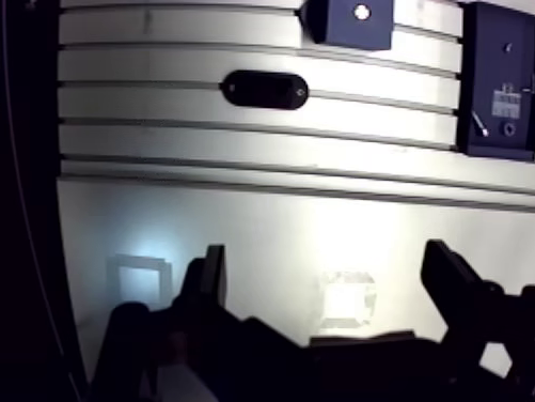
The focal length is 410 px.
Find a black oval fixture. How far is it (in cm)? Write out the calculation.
Pixel: (264, 89)
Opposite edges: (219, 86), (308, 92)
Apparent size = √((308 - 219)² + (92 - 86)²) = 89 px
Actual size ≈ 10.9 cm
Distance = focal length · actual size / apparent size = 410 · 10.9 / 89 = 50.2 cm
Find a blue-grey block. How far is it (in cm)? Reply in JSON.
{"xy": [337, 28], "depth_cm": 40.1}
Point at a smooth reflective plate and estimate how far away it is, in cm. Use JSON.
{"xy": [230, 230], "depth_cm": 54.1}
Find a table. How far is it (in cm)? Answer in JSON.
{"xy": [230, 150], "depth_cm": 51.7}
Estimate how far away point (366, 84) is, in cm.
48.9
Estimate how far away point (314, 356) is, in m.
0.092
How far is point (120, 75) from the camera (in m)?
0.483
